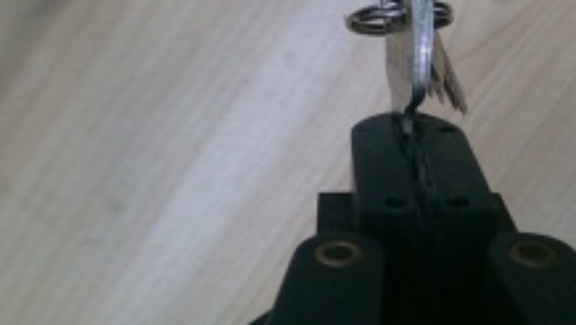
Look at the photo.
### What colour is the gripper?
The gripper is black.

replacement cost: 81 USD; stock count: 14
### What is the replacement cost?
81 USD

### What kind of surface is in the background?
It is a light surface with a wood-grain look.

### Compared with the surface at [125, 228], is the surface at [490, 204] closer to the camera? Reply YES or NO.
YES

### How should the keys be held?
Grip them firmly by a flat part so they don't swing or slip.

